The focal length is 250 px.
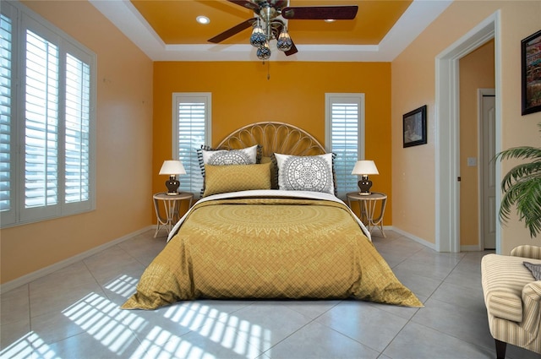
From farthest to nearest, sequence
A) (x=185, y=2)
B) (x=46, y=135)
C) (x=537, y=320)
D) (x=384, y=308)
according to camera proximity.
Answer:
(x=185, y=2), (x=46, y=135), (x=384, y=308), (x=537, y=320)

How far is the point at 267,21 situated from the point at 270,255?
181 cm

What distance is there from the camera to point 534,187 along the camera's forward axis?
1203 mm

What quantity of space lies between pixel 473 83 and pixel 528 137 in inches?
57.8

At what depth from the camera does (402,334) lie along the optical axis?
4.45 feet

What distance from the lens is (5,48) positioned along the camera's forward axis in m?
1.81

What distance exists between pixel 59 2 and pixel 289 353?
10.8 ft

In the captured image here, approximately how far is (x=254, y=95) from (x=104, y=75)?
1.89 metres

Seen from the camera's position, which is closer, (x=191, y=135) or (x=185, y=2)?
(x=185, y=2)

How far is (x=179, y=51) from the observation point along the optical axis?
3.57 m

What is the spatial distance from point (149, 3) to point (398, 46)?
3.12 meters

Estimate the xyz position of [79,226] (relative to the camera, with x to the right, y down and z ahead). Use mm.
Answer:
(-1889, 467, 2510)

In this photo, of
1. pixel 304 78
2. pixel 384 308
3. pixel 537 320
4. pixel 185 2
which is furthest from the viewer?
pixel 304 78

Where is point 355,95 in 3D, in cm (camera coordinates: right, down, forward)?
(127, -126, 382)

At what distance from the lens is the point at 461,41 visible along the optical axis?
246cm

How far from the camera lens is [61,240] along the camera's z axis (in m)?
2.31

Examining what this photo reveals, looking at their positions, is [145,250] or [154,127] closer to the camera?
[145,250]

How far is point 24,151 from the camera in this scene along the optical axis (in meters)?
1.94

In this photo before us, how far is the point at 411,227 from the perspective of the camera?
3.36m

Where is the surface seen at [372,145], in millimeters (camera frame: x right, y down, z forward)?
(1536, -510, 3836)

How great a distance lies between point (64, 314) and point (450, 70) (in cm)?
400

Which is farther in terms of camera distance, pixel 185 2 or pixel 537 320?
pixel 185 2

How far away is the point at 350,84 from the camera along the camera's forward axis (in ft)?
12.6
